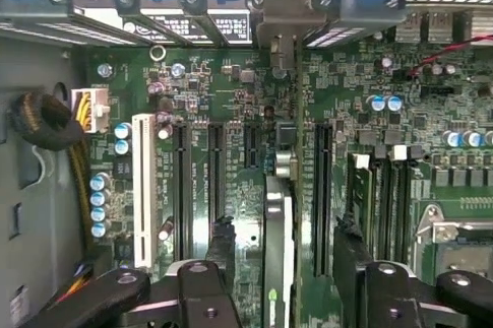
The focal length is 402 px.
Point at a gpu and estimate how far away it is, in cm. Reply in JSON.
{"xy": [277, 214], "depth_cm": 16.8}
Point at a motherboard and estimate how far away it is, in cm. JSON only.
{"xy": [368, 138], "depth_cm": 23.1}
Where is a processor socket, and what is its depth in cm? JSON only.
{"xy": [475, 254], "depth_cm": 23.9}
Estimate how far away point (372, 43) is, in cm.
23.1
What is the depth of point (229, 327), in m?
0.077
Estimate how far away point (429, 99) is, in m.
0.234
